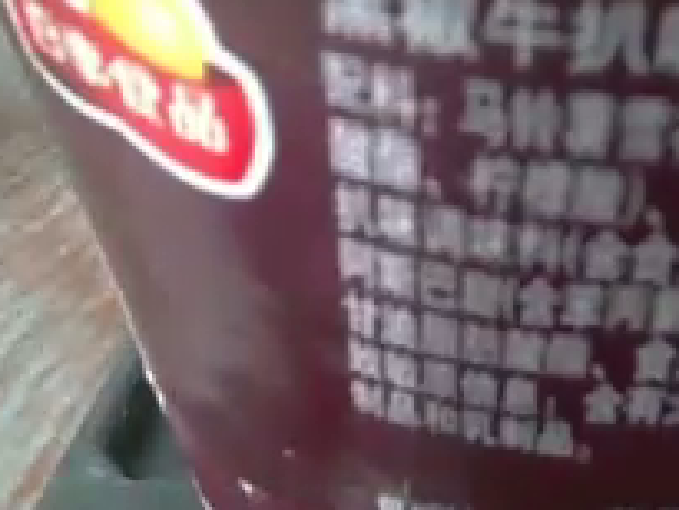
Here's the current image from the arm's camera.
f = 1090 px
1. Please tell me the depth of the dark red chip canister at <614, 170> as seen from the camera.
3.7 centimeters from the camera.
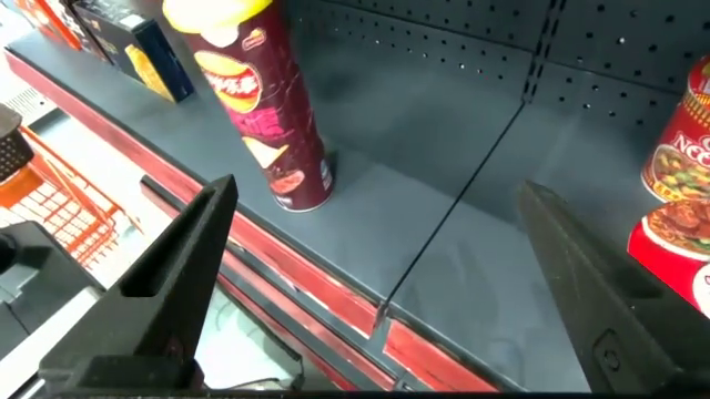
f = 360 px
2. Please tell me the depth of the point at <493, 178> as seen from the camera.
37.0 centimeters from the camera.
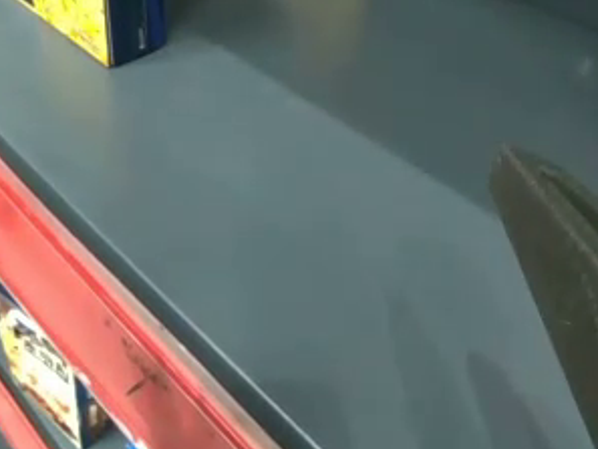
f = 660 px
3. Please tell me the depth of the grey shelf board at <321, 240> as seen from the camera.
27.2 centimeters from the camera.
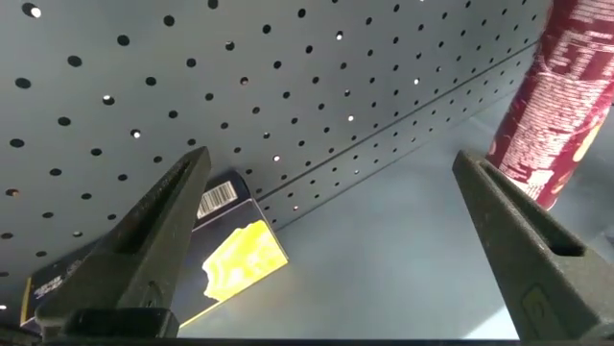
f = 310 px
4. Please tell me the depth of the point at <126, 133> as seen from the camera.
18.3 centimeters from the camera.
